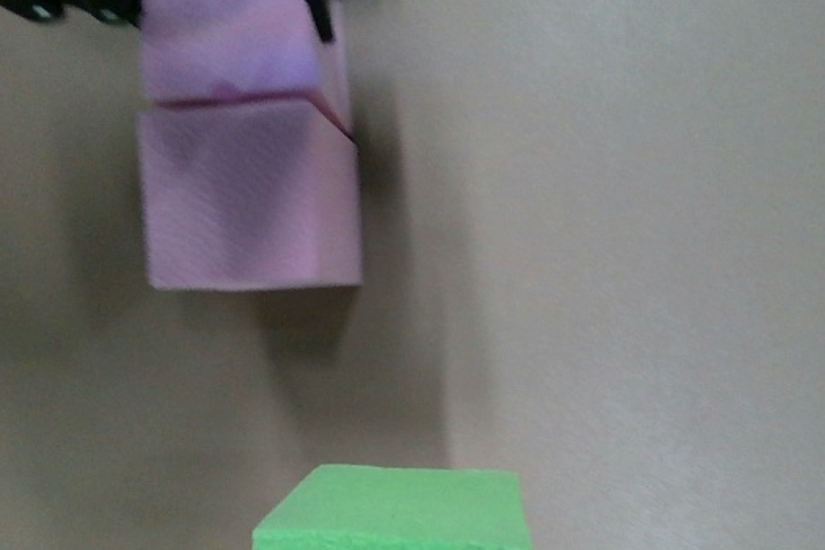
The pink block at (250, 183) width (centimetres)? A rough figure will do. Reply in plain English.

8cm

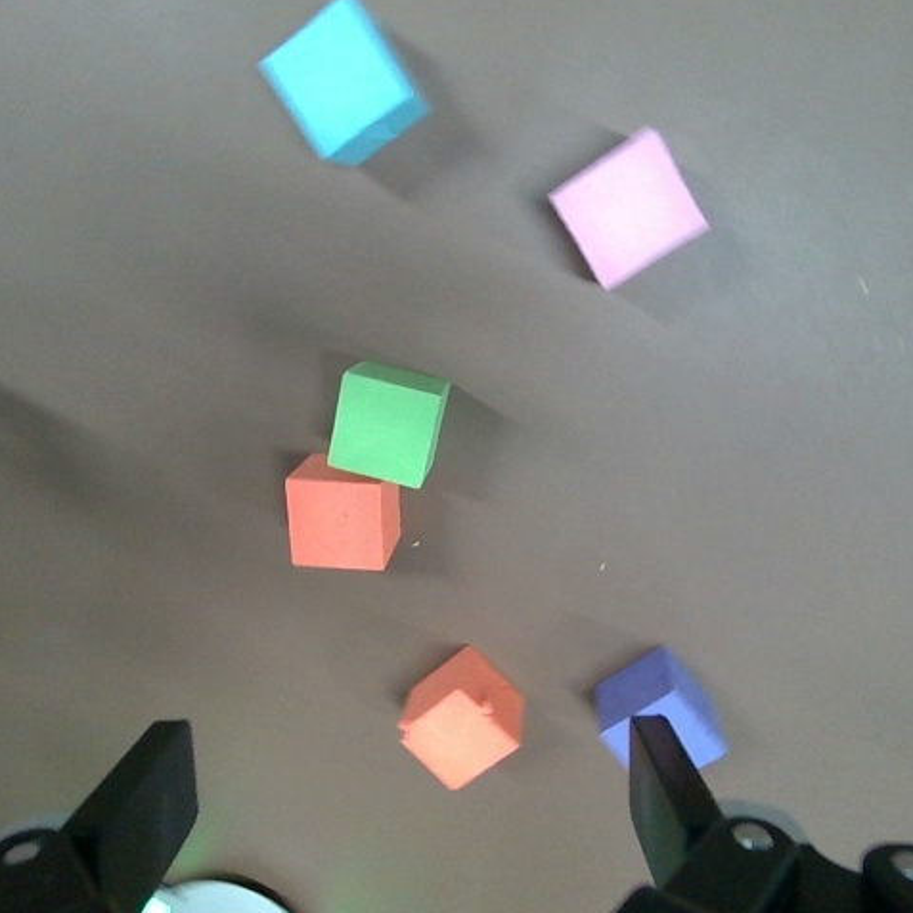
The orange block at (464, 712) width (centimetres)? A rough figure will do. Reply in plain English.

8cm

